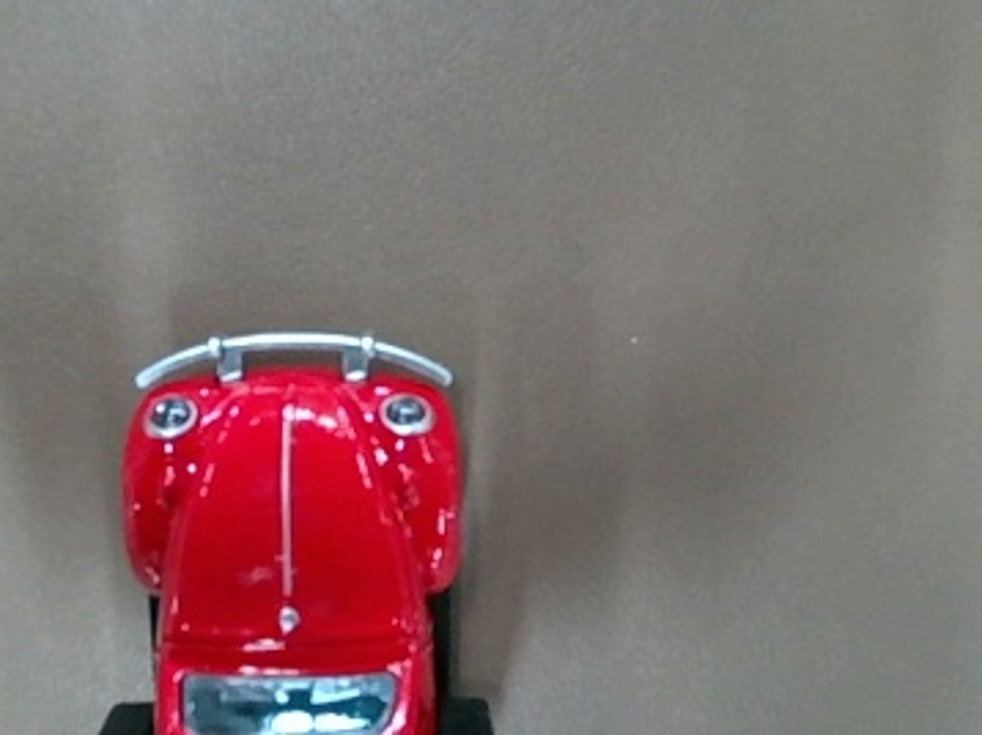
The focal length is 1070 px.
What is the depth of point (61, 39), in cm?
14.5
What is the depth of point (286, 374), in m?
0.14
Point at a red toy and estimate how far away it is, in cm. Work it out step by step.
Location: (289, 467)
Edge pixels: (157, 669), (434, 669)
Span in pixels = 434 - 157 = 277 px
Real span: about 3.5 cm
Distance from the camera = focal length * real span / span in pixels = 1070 * 3.5 / 277 = 13.5 cm
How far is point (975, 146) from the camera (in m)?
0.14
